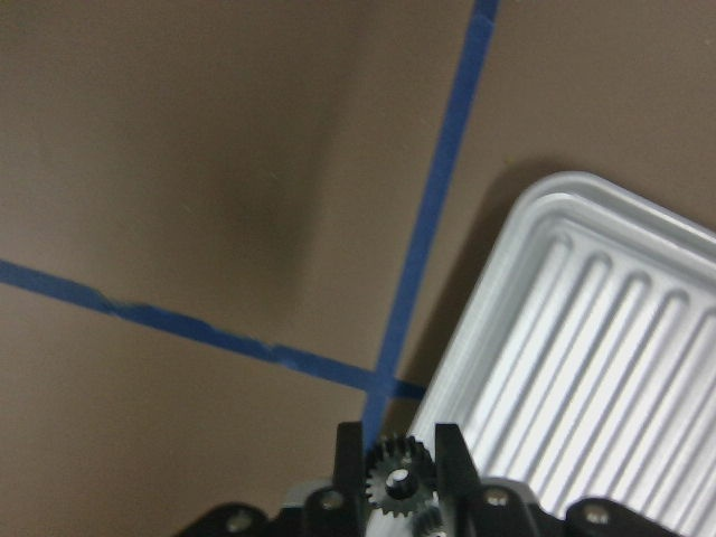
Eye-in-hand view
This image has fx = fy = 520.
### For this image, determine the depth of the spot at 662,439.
24.5 centimeters from the camera.

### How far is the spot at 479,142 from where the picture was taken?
The camera is 22.4 centimeters from the spot at 479,142.

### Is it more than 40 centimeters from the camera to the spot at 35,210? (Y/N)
N

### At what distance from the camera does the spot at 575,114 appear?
Roughly 22.3 centimeters.

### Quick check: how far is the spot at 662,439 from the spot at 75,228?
Best guess: 28.5 centimeters.

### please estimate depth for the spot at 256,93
Its depth is about 22.0 centimeters.

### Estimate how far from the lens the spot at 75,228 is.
It's 22.7 centimeters away.

